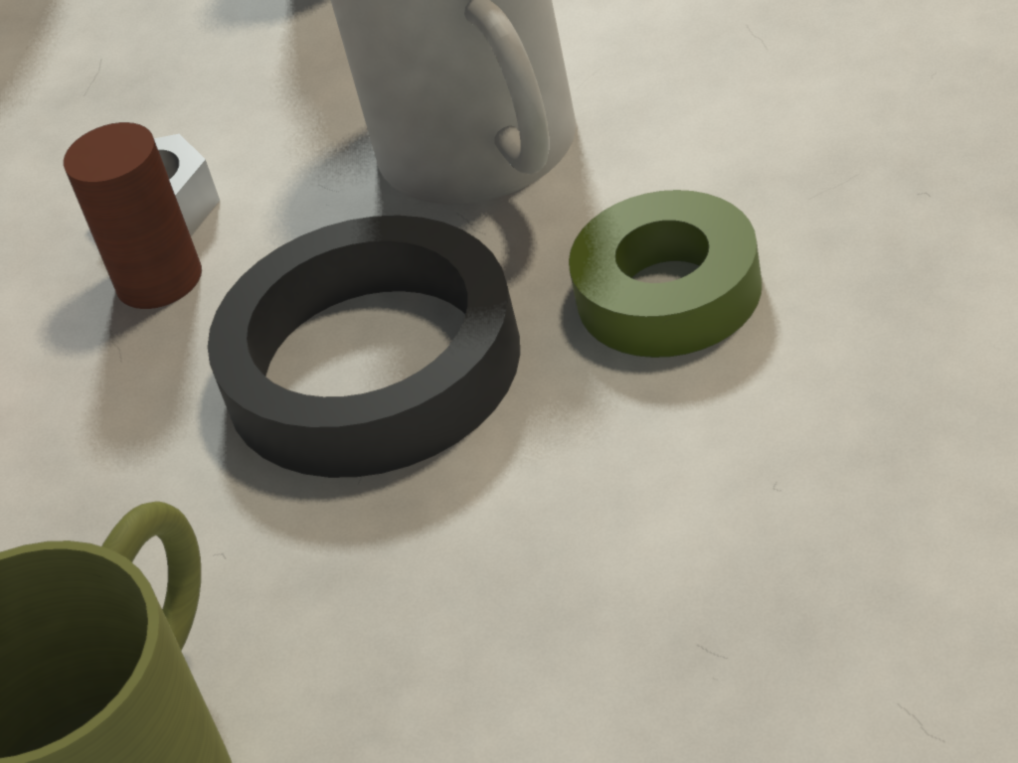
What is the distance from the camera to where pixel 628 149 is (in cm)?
78.4

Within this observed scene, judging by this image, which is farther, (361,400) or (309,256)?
(309,256)

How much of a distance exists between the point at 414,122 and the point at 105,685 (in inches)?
9.46

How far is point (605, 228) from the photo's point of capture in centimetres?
72.4

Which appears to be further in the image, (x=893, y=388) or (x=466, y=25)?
(x=466, y=25)

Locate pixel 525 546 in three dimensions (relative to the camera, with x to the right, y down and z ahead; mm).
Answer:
(5, 51, 653)

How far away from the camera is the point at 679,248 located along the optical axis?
0.73 meters

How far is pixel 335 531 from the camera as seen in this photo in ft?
2.21

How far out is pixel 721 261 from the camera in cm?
70.1

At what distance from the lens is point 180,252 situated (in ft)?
2.49

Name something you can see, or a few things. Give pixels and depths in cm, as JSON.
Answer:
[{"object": "mug", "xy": [459, 93], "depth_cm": 74.3}]

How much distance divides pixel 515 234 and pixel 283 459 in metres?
0.13

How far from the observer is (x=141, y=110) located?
85.9cm

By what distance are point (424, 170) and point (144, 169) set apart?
0.340 feet

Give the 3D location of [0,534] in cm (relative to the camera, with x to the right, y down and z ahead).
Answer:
(-16.8, 5.1, 69.8)

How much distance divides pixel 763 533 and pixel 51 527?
23.5 cm

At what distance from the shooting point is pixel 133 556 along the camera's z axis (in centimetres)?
59.4

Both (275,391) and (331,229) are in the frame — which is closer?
(275,391)
